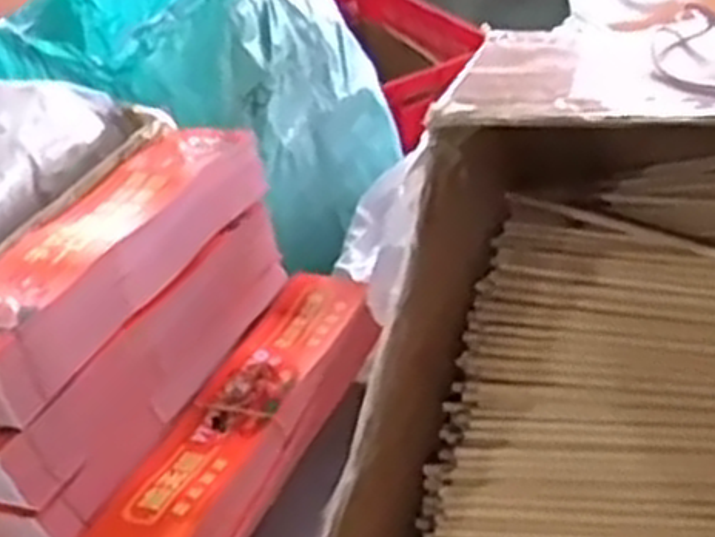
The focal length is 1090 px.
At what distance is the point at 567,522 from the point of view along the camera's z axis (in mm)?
643

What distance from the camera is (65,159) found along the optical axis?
932 millimetres

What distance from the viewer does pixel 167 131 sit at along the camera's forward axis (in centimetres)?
95.0

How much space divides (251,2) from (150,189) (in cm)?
29.4

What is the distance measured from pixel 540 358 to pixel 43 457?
34.1 centimetres

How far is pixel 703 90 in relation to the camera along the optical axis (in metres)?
0.688

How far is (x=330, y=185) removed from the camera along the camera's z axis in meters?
1.187

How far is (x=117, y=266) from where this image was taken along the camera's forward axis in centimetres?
79.9

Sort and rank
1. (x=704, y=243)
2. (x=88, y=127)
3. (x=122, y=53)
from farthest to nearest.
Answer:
(x=122, y=53), (x=88, y=127), (x=704, y=243)

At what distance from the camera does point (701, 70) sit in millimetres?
723

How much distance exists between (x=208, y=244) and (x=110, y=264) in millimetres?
113

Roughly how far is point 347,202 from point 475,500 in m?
0.598

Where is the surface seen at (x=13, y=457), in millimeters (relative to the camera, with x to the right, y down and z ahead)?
(-224, 124, 725)

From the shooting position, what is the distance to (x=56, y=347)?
0.741 metres

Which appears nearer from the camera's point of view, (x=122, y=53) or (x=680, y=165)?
(x=680, y=165)

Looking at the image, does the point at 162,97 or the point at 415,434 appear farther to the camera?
the point at 162,97

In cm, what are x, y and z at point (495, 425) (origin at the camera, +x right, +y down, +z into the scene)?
(9.0, 10.2, 70.0)

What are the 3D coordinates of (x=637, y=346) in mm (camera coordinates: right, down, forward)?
(186, 52, 712)

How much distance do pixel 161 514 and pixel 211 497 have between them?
3.7cm

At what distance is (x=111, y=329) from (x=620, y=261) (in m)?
0.363

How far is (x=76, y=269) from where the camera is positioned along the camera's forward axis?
30.58 inches

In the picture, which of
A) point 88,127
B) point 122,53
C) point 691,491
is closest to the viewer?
point 691,491

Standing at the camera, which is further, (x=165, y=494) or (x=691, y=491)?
(x=165, y=494)
